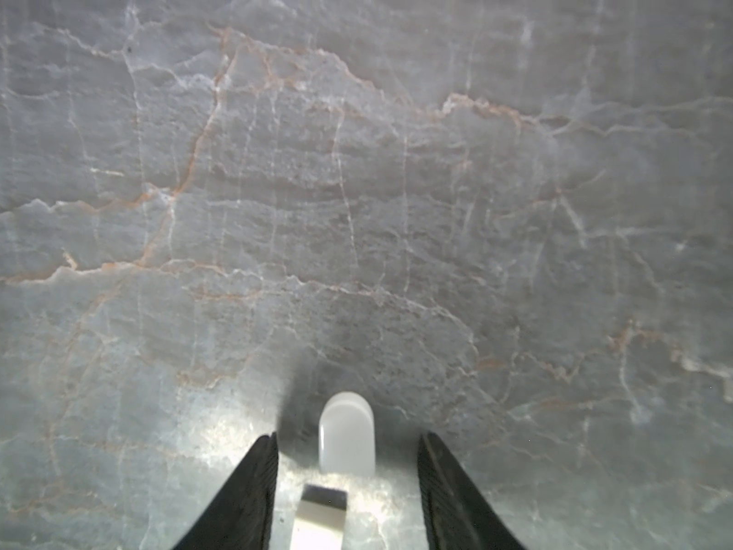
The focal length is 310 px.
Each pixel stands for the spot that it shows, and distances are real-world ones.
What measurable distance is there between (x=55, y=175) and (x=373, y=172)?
10.4 centimetres

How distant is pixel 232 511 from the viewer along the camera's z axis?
6.3cm

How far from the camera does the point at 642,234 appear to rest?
9.1 centimetres

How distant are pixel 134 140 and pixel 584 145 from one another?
0.134m

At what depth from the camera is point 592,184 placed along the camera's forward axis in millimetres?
90

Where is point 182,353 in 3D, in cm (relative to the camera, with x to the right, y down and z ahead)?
(-6.1, 2.4, 9.8)

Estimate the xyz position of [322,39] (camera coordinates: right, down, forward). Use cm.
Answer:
(-1.3, -6.4, 8.8)

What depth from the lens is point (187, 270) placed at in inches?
3.76

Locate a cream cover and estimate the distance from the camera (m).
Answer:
[321,519], 0.097 m

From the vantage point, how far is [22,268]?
0.097 m

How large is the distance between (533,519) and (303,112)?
0.444 feet

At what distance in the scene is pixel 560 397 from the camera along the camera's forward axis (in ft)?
0.312

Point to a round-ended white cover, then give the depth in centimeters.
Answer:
(347, 436), 9.3 centimeters

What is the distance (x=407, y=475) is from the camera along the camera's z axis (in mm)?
99

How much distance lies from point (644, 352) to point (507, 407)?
0.041 m

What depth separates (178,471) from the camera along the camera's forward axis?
102mm
